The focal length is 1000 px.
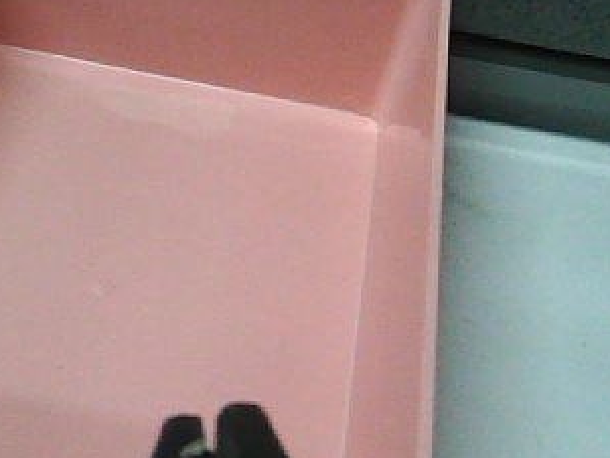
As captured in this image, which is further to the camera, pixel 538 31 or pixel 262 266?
pixel 538 31

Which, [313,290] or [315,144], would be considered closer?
[313,290]

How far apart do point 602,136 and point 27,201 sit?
1.007 feet

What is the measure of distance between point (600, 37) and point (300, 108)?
5.87 inches

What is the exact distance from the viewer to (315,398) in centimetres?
40.6

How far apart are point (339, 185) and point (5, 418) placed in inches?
7.94

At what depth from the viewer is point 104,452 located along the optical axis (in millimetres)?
369

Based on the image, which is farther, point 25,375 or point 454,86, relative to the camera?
point 454,86

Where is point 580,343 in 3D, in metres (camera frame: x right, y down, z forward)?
(0.120, 0.050, 0.454)

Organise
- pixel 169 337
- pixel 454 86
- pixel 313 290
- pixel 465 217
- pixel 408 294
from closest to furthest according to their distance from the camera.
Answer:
pixel 408 294 → pixel 169 337 → pixel 313 290 → pixel 465 217 → pixel 454 86

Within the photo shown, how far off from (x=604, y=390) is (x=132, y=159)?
23.6 centimetres

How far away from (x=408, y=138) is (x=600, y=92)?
0.148 metres

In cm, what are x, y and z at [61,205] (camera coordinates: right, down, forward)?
(-11.1, -1.1, 44.9)

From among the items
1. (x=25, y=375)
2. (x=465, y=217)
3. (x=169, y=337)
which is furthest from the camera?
(x=465, y=217)

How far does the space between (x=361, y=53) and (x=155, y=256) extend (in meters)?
0.153

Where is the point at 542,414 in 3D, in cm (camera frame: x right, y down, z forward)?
(9.6, 7.6, 42.4)

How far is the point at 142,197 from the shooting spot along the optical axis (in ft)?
1.516

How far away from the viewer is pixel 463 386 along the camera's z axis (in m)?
0.426

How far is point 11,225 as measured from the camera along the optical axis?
435 mm

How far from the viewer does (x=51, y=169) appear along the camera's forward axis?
464mm

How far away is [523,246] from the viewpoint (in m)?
0.489

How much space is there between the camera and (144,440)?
14.80 inches

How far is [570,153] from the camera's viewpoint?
54.3 cm
